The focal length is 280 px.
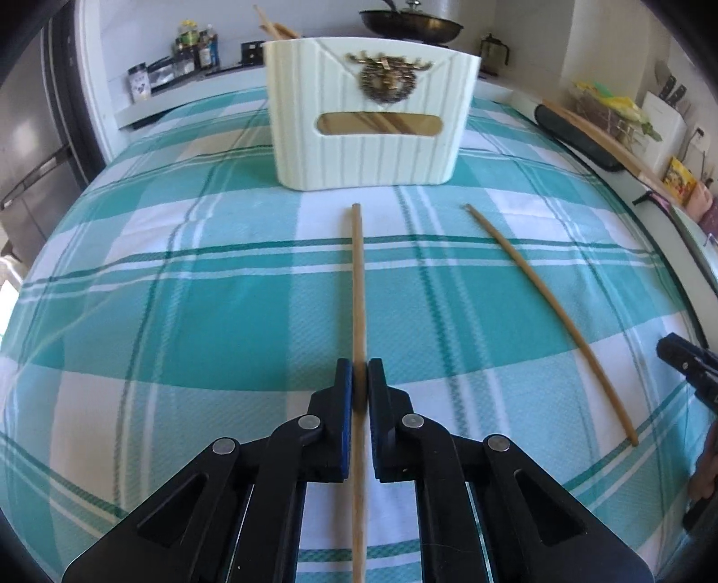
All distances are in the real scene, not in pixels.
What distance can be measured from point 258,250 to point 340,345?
85mm

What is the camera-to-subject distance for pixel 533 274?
0.548 ft

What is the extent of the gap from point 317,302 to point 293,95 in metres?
0.138

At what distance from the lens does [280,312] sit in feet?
0.478

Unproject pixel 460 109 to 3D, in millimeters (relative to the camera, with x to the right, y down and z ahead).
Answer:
(80, -145, 168)

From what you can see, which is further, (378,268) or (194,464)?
(378,268)

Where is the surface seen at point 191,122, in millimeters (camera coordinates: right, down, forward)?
(-294, -311, 356)

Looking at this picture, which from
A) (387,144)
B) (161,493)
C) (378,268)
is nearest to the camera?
(161,493)

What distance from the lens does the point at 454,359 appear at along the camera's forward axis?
13.3 centimetres

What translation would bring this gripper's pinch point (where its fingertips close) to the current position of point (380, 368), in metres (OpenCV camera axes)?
(0.010, -0.006, -0.021)

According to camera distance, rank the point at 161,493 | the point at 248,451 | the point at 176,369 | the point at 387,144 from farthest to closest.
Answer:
1. the point at 387,144
2. the point at 176,369
3. the point at 248,451
4. the point at 161,493

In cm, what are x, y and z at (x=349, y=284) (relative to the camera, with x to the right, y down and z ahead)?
(-0.4, -0.7, 15.9)

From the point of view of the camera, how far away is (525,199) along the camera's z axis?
23.3cm

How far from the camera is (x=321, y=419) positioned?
7.7cm

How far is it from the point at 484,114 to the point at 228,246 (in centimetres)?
54.2

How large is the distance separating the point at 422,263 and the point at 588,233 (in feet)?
0.709

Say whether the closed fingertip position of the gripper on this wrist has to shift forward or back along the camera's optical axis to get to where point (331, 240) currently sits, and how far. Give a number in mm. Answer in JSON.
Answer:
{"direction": "forward", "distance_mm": 48}

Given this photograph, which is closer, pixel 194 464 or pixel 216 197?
pixel 194 464

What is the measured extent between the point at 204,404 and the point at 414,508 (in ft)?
0.352

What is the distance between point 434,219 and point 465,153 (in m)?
0.159

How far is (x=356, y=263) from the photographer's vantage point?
6.45 inches

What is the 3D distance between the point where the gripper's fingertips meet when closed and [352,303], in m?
0.037

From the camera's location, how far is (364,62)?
5.12 inches

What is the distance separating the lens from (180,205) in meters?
0.202

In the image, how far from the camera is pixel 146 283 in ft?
0.494

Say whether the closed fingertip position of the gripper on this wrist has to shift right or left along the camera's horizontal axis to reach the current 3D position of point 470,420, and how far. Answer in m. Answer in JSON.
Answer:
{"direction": "right", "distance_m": 0.053}

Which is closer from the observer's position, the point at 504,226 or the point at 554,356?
the point at 554,356
